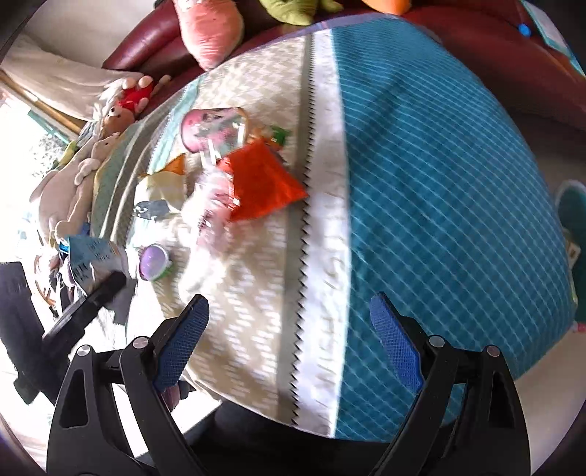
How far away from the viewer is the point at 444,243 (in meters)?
0.157

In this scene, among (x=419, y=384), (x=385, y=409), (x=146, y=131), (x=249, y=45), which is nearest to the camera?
(x=419, y=384)

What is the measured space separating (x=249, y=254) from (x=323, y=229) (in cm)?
7.9

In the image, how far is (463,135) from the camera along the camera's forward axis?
0.560 feet

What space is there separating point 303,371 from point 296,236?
0.413 ft

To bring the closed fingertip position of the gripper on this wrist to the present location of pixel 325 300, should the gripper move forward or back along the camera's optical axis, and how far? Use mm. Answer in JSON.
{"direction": "forward", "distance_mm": 56}

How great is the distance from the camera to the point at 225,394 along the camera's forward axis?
18.2cm

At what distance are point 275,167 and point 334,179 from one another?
59 millimetres

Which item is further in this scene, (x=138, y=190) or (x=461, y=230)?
(x=138, y=190)

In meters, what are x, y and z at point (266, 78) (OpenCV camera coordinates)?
(-0.043, -0.284, 0.334)

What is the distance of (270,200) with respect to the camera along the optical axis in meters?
0.212

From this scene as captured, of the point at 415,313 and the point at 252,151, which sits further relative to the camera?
the point at 252,151

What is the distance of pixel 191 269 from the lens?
0.253 m

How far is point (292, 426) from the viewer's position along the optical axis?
159 mm

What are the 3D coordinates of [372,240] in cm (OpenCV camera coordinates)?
(7.0, 0.4, 18.4)

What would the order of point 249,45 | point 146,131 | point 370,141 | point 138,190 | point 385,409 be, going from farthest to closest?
point 249,45 > point 146,131 > point 138,190 > point 370,141 > point 385,409

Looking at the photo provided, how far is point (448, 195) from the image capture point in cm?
16.5

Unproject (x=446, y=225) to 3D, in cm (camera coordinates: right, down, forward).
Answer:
(13.4, -0.9, 16.0)

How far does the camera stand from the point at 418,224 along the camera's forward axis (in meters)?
0.171

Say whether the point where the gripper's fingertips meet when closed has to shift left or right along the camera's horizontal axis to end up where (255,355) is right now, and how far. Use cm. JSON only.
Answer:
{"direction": "left", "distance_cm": 3.5}

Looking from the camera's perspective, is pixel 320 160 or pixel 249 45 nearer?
pixel 320 160

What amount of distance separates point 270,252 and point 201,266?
0.092m

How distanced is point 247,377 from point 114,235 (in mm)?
417

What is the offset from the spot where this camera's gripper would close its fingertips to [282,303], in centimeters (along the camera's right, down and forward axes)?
(-0.9, 2.6, 7.1)

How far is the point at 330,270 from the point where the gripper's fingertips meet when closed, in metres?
0.071

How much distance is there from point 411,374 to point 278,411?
0.557ft

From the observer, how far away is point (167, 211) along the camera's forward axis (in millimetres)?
288
